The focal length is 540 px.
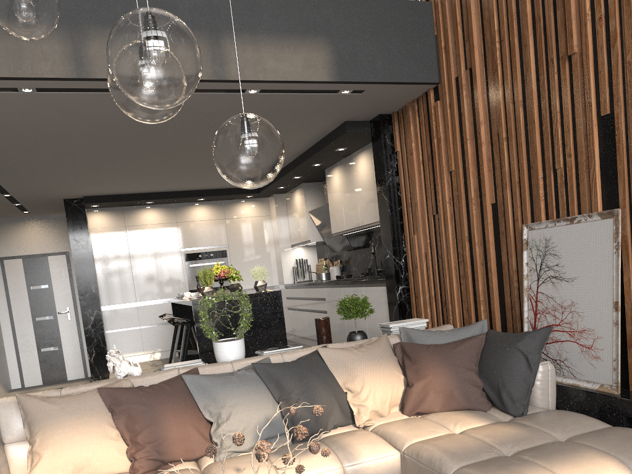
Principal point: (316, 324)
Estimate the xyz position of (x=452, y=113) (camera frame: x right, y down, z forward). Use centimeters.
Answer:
(103, -160, 410)

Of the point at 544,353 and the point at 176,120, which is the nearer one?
the point at 544,353

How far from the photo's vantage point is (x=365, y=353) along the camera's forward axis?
3351 mm

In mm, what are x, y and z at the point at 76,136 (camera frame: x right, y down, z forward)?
(-2008, -1581, 4523)

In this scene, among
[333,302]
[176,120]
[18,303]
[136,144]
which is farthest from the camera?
[18,303]

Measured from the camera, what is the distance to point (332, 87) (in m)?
4.03

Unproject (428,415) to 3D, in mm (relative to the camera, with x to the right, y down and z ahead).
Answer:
(668, 534, 3202)

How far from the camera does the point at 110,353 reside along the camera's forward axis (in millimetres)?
3416

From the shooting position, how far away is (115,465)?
2.75 meters

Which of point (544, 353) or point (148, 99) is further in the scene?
point (544, 353)

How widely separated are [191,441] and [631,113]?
2.83m

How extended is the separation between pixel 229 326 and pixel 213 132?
1.82 metres

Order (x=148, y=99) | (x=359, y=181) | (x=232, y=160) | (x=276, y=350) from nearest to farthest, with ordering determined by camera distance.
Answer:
1. (x=148, y=99)
2. (x=232, y=160)
3. (x=276, y=350)
4. (x=359, y=181)

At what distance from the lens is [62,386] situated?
818cm

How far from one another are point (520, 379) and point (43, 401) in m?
2.60

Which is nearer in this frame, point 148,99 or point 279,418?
point 148,99

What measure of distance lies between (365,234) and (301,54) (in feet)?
10.8

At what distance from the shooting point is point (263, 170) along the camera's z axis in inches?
68.0

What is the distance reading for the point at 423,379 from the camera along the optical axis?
3259 millimetres

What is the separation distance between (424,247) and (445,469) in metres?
2.70

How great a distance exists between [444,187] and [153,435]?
2.94 metres

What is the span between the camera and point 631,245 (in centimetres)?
287

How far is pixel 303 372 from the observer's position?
3159 mm
